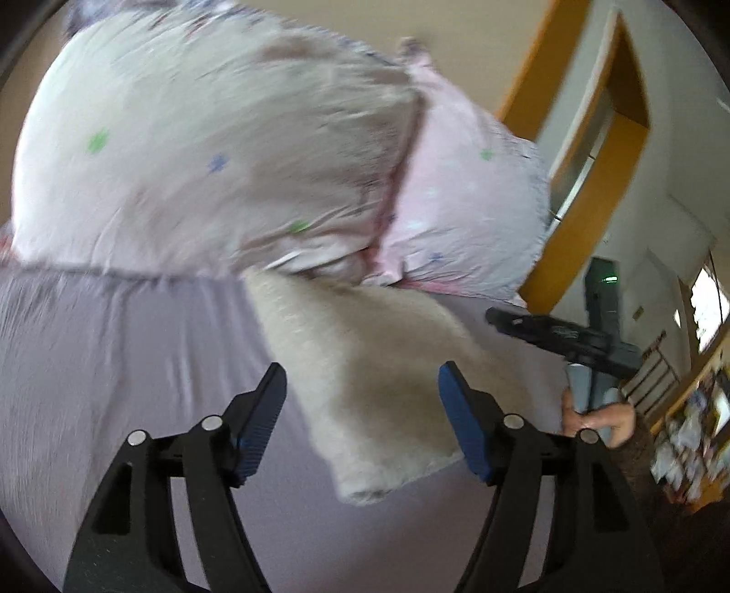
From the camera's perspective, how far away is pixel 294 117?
0.224m

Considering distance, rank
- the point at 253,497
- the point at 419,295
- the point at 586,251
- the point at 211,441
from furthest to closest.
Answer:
the point at 586,251, the point at 419,295, the point at 253,497, the point at 211,441

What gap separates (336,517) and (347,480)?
0.156 ft

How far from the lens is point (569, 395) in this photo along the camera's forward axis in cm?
20.2

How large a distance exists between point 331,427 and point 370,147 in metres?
0.291

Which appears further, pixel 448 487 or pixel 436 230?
pixel 436 230

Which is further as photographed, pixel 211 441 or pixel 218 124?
pixel 218 124

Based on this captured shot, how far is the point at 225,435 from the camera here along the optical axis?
2.68 inches

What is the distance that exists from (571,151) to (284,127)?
0.919 m

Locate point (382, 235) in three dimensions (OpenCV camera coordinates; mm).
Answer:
(30, -96, 415)

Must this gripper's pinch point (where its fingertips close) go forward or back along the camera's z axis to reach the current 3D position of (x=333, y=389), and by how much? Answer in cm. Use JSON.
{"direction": "forward", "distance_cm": 3.8}

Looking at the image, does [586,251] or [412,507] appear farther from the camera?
[586,251]

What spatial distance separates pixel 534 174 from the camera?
44.7cm

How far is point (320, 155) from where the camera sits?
263 millimetres

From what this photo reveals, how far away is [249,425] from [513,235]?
1.707ft

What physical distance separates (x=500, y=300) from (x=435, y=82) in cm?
48.2

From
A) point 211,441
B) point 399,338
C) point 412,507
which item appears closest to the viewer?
point 211,441

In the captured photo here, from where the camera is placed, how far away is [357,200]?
331 mm

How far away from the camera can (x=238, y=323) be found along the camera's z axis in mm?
255

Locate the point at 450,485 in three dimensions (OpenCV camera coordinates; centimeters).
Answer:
(7.8, 16.4, 19.8)

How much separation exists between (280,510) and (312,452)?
53 mm

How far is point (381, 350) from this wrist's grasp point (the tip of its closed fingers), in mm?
89

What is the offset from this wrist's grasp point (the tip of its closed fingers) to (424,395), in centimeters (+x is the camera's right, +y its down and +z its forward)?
(4.5, 3.6, 6.3)

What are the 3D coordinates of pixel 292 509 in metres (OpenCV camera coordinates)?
(-0.045, 0.136, 0.139)

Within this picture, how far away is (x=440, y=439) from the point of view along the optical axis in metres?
0.169

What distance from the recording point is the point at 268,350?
0.243 meters

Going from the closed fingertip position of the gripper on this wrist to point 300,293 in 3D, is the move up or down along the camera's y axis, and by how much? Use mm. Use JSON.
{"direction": "up", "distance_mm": 39}
